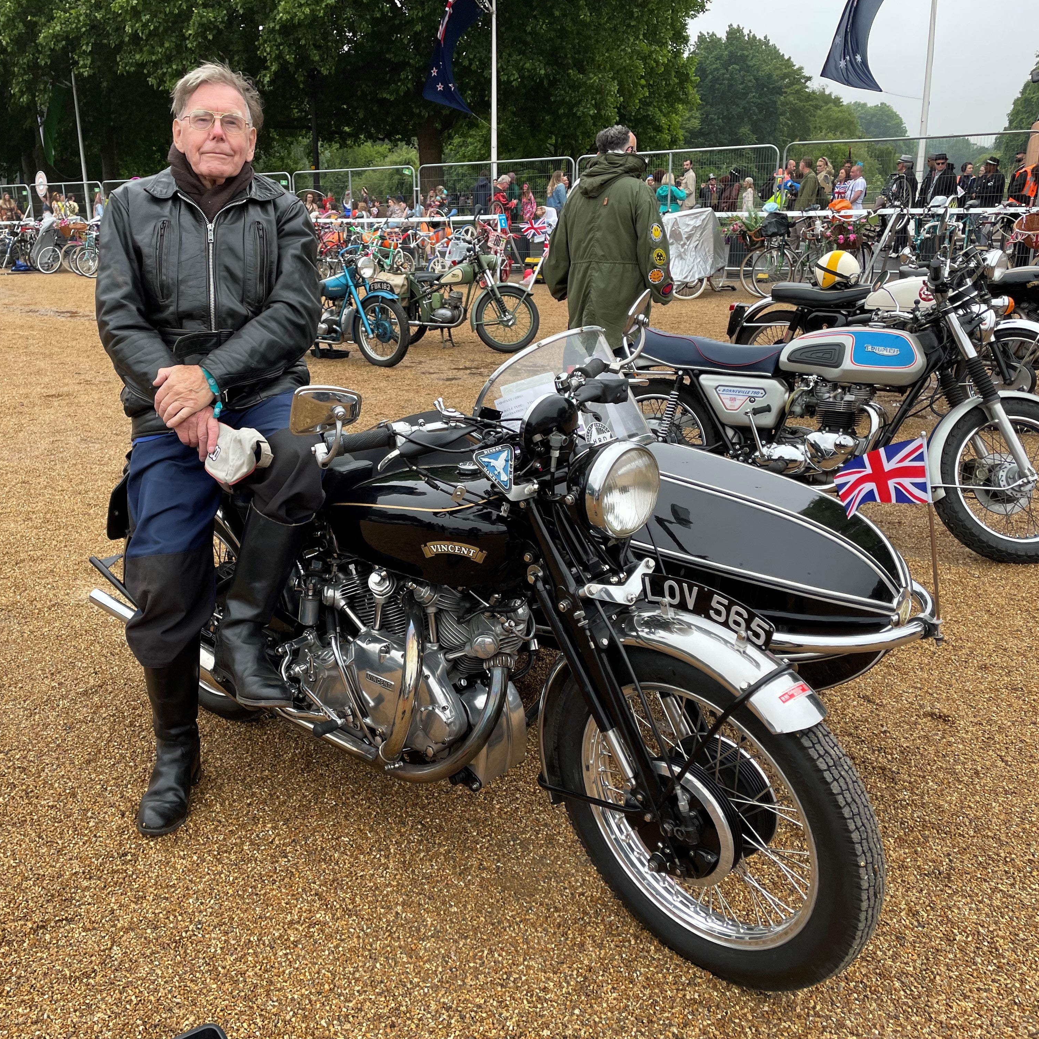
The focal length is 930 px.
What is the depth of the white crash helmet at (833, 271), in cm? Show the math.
Opposite edges: (812, 270), (860, 270)
True size: about 27.7 cm
Apparent size = 860 - 812 = 48 px
Distance = focal length * true size / apparent size = 930 * 27.7 / 48 = 536.7 cm
